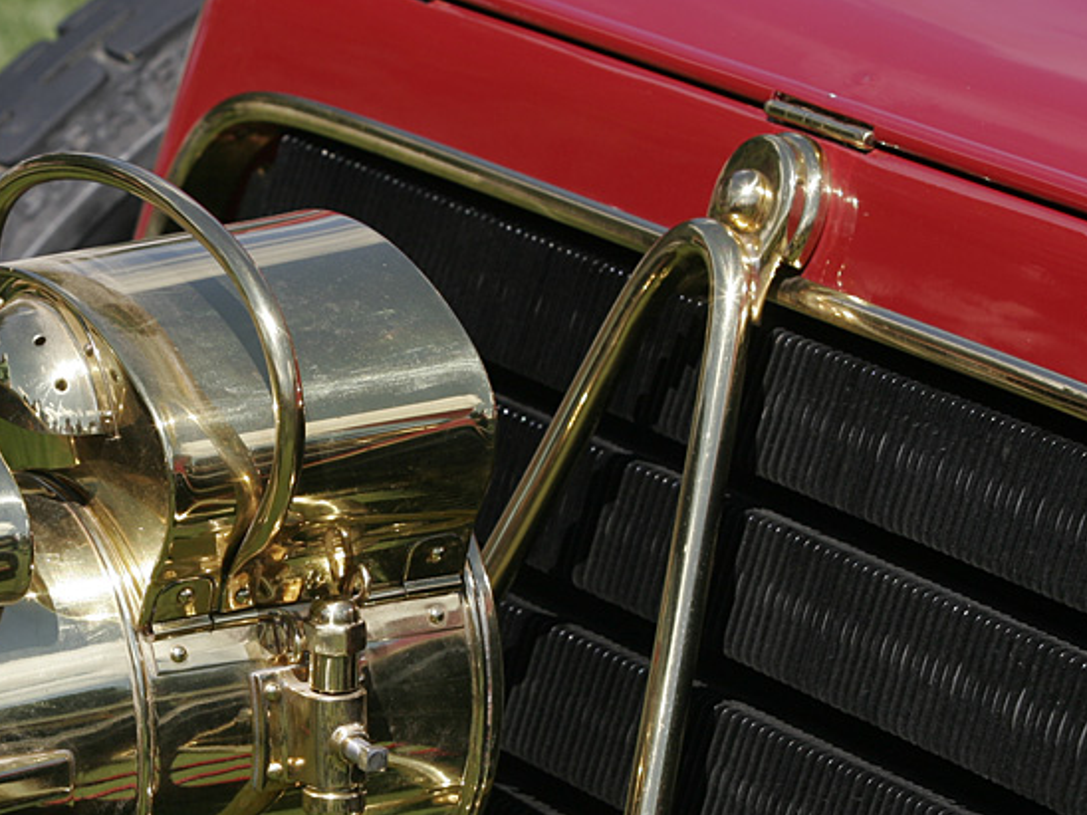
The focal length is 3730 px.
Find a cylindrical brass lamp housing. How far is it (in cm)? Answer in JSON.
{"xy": [56, 647], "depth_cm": 131.5}
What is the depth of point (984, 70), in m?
1.363
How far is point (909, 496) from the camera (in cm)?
139.1
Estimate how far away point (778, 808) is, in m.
1.434
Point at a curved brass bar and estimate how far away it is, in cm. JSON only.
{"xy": [653, 716], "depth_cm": 141.2}
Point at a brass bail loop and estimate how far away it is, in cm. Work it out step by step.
Pixel: (244, 288)
Edge pixels: (66, 153), (298, 470)
Apparent size = √((298 − 66)² + (470 − 153)²) = 393 px
Real size ≈ 13.9 cm
Depth = focal length × real size ÷ apparent size = 3730 × 13.9 ÷ 393 = 131.9 cm
